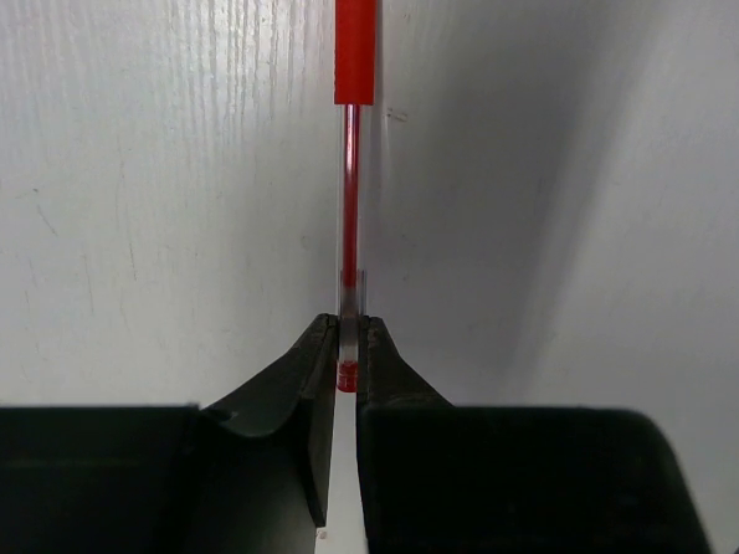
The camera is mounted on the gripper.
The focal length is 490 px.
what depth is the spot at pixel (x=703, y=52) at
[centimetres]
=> 13.5 centimetres
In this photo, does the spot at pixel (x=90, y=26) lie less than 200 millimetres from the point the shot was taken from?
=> yes
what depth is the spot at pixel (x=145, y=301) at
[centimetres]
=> 17.2 centimetres
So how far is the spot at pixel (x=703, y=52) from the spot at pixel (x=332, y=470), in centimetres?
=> 14.9 centimetres
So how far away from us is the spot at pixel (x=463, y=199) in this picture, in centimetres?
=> 15.5 centimetres
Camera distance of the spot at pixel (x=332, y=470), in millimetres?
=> 106 millimetres
